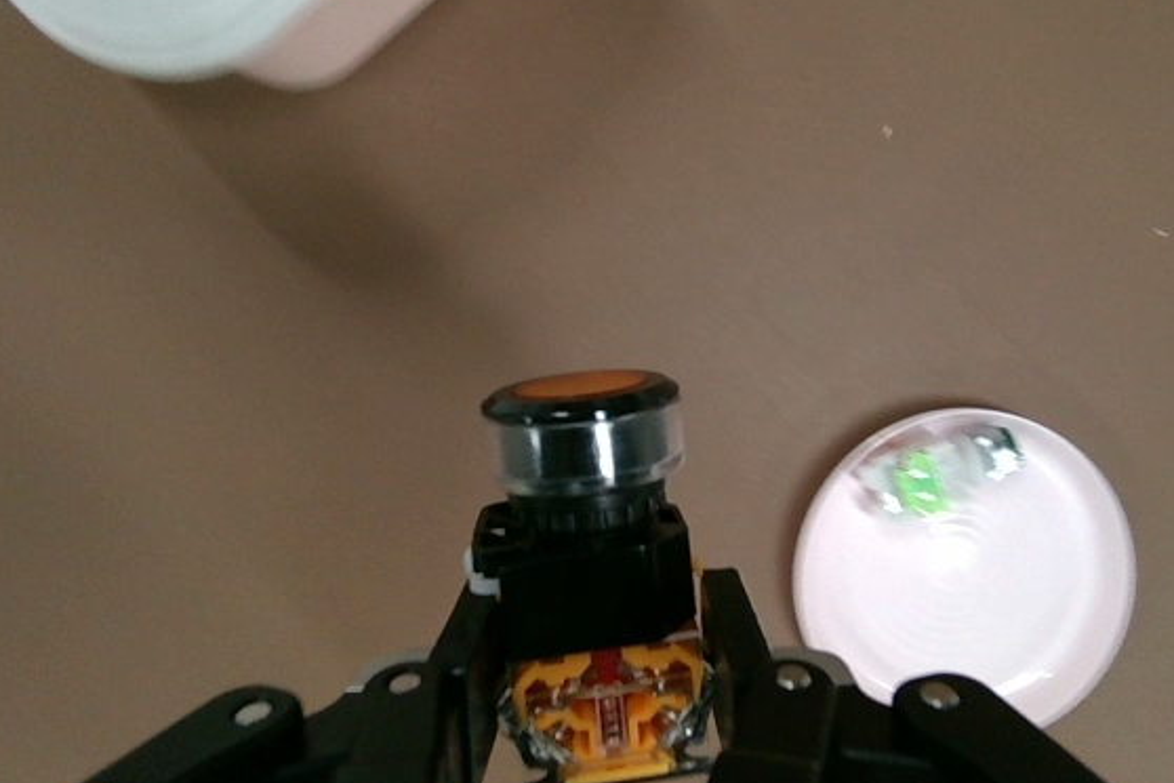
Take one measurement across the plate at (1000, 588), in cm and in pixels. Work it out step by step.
True size: about 18.8 cm
Opposite edges: (800, 536), (1133, 585)
Size in the image = sqrt((1133 - 800)^2 + (585 - 536)^2) = 337 px
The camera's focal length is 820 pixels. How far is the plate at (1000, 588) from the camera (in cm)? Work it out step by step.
Distance = focal length * true size / size in the image = 820 * 18.8 / 337 = 45.7 cm
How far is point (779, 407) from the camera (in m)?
0.449
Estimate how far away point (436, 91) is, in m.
0.435
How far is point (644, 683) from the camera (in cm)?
13.6
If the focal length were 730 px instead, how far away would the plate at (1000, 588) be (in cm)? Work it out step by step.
Distance = focal length * true size / size in the image = 730 * 18.8 / 337 = 40.7 cm
